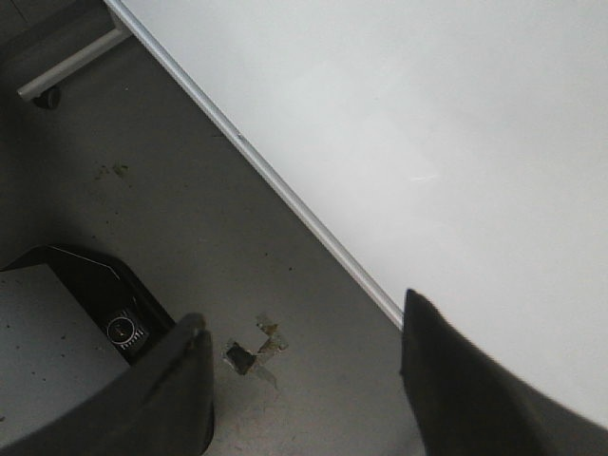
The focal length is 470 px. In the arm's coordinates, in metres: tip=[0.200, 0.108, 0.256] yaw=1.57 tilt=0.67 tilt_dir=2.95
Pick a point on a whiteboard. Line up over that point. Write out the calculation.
Whiteboard: pixel (431, 133)
Where the gripper would land: (248, 362)
Offset right in the picture ≈ 0.120 m
Offset up in the picture ≈ 0.157 m
Picture right, in the arm's axes = (cos(yaw), sin(yaw)) = (cos(1.57), sin(1.57)) = (0.001, 1.000)
Picture up, in the arm's axes = (-sin(yaw), cos(yaw)) = (-1.000, 0.001)
Move = offset right · picture right + offset up · picture up = 0.120 · (0.001, 1.000) + 0.157 · (-1.000, 0.001) = (-0.157, 0.120) m
New position = tip + move = (0.200, 0.108) + (-0.157, 0.120) = (0.043, 0.228) m
Distance to move = √((-0.157)² + 0.120²) = 0.198 m
Lined up before moving (within 0.02 m)? 0.198 ≥ 0.02, so no
